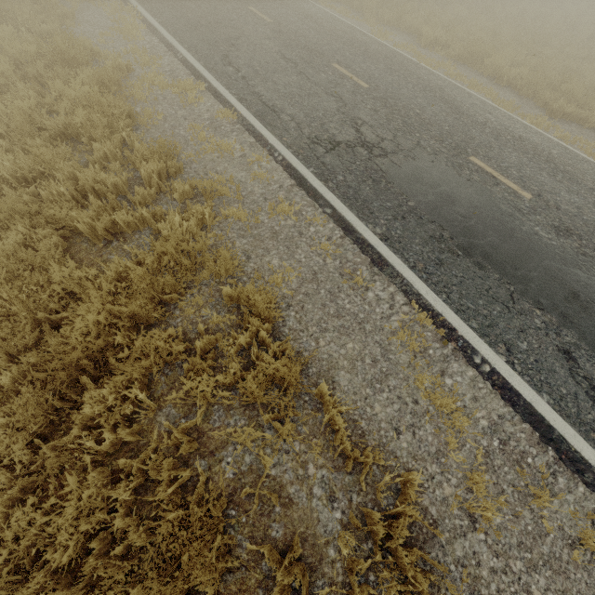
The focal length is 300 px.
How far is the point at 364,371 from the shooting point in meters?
3.66

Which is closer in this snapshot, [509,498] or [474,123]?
[509,498]

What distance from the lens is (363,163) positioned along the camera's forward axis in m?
5.89

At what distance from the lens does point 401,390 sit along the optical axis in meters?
3.59

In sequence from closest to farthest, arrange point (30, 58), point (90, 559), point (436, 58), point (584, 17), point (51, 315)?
point (90, 559), point (51, 315), point (30, 58), point (436, 58), point (584, 17)

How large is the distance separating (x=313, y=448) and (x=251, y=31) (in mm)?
11677

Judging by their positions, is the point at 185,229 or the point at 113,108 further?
the point at 113,108

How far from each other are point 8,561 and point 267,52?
1098 cm

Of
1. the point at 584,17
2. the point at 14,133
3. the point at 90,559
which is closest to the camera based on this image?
the point at 90,559

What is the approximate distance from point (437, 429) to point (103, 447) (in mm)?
3452

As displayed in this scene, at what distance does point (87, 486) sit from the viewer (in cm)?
253

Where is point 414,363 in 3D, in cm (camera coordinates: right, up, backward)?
(150, -84, -382)

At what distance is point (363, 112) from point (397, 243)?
13.8 ft

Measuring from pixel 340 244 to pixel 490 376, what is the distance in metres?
2.76

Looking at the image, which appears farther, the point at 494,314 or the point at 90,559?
the point at 494,314

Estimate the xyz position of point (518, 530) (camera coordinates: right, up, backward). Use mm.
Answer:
(2177, -2296, -2934)

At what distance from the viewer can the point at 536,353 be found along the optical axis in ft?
12.8

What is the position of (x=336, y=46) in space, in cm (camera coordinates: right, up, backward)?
(123, 800, -947)

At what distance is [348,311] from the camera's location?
412 cm

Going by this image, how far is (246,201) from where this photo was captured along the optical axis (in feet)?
16.9

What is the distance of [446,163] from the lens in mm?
6223

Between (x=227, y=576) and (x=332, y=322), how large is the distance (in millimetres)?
2737

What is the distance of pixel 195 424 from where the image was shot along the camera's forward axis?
312cm
